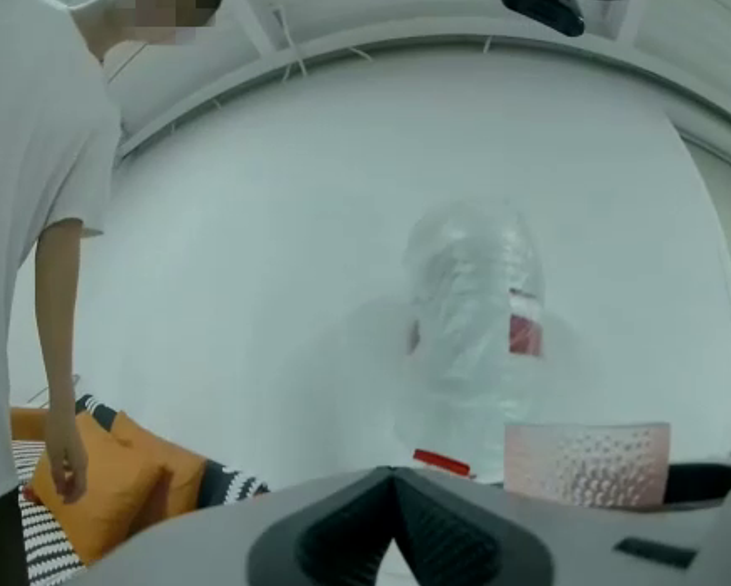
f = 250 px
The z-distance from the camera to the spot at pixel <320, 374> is 67.9cm.
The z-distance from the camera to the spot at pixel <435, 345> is 35.9cm.
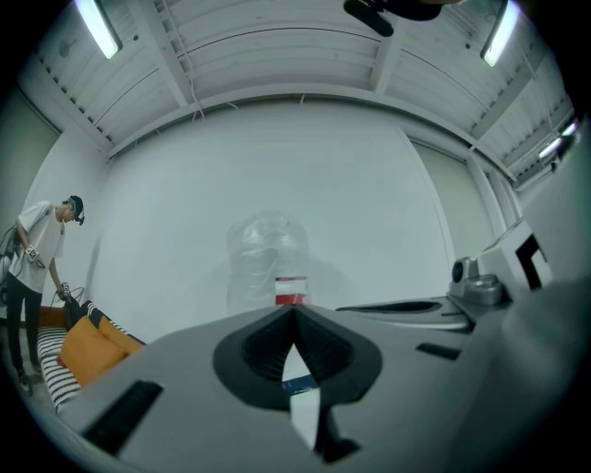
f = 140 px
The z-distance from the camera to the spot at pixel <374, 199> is 71.9cm.
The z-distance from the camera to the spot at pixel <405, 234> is 65.4cm.
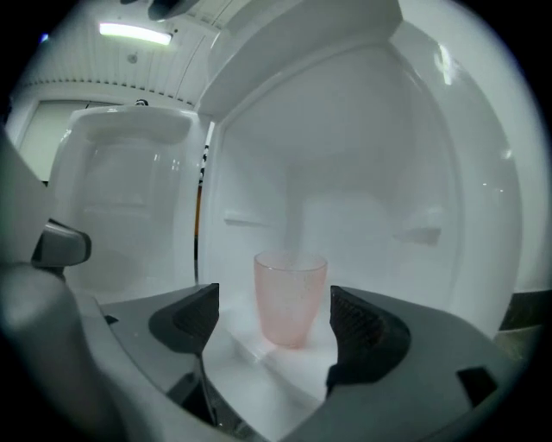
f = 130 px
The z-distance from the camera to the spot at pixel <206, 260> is 17.4cm.
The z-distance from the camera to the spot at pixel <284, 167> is 27.1cm.
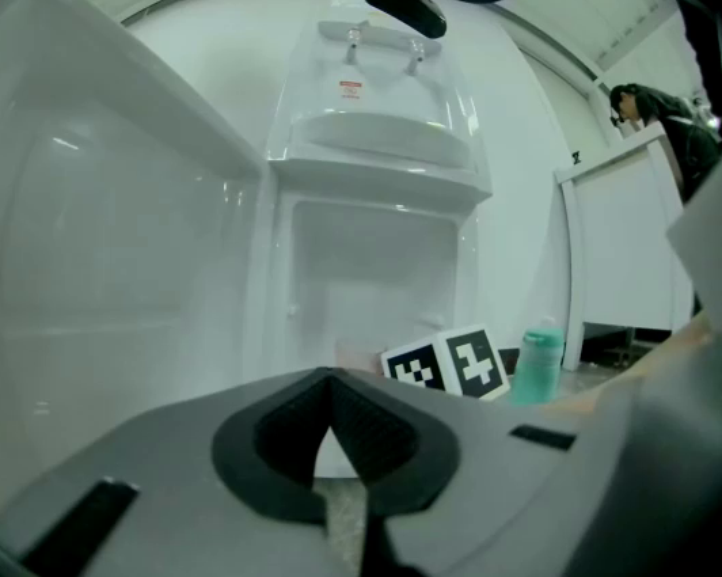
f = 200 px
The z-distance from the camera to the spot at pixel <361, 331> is 41.1cm.
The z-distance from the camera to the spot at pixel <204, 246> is 15.3cm.
